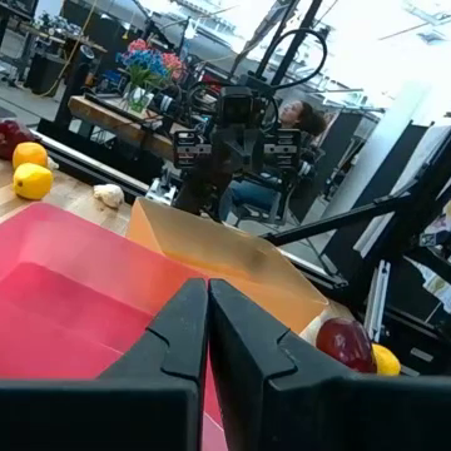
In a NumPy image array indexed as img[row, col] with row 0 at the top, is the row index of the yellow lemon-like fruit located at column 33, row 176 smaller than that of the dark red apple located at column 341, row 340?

Yes

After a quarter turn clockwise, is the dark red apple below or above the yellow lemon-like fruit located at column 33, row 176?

Below

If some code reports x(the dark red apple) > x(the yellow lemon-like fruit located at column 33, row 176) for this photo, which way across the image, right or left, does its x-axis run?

Right

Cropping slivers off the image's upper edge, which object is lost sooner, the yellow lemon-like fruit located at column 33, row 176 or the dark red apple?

The yellow lemon-like fruit

